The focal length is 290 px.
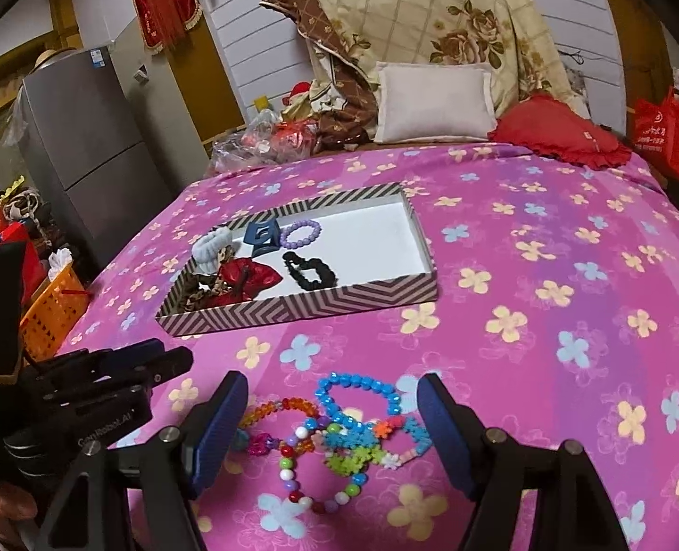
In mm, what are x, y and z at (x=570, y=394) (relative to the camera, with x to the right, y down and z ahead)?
(181, 87, 156)

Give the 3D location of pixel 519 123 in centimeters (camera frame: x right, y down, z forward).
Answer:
(48.9, -42.4, 59.3)

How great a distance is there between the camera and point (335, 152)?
3.073ft

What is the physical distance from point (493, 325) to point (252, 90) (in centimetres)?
142.0

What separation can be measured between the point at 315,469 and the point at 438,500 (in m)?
0.090

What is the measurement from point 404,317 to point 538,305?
137mm

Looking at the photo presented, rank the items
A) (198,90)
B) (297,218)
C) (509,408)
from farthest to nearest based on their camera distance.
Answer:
(198,90) > (297,218) > (509,408)

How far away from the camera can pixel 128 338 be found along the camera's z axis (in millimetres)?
356

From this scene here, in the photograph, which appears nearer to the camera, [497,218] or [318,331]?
[318,331]

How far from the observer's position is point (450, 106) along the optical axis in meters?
0.761

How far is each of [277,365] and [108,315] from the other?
44.1 centimetres

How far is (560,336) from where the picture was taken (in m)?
0.197

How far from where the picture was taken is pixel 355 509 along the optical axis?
0.142 meters

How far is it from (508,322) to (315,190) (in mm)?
467

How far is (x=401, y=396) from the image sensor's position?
0.204 meters

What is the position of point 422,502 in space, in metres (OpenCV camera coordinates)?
(0.055, 0.142, 0.136)

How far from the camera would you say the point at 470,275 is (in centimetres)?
28.5

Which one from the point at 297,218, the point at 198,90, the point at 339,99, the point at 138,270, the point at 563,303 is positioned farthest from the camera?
the point at 198,90

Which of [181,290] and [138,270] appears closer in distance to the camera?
[181,290]

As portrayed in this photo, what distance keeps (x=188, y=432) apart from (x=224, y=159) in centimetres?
103.9

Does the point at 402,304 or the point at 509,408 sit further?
the point at 402,304

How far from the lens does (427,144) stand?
2.661ft

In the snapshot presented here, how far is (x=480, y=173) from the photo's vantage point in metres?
0.482
